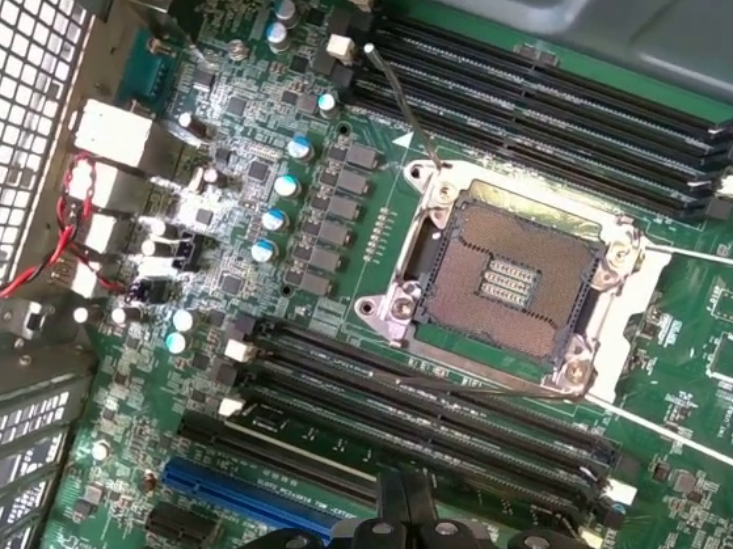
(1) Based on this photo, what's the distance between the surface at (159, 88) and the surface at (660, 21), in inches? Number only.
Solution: 7.1
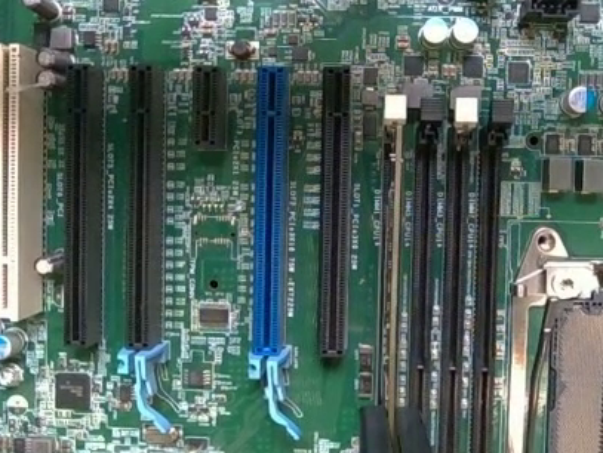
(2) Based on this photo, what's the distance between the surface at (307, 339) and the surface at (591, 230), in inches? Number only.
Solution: 3.9
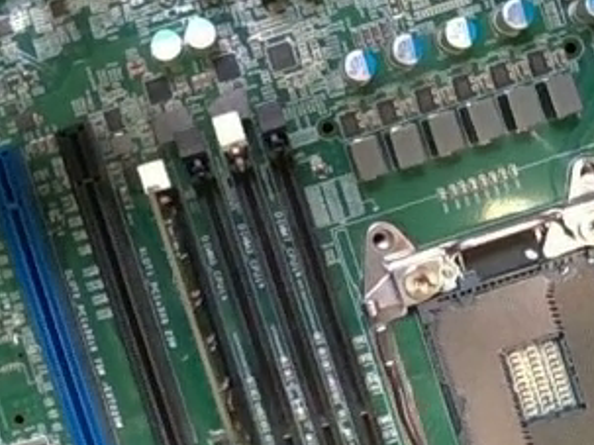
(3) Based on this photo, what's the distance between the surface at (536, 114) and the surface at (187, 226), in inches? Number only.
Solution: 3.7
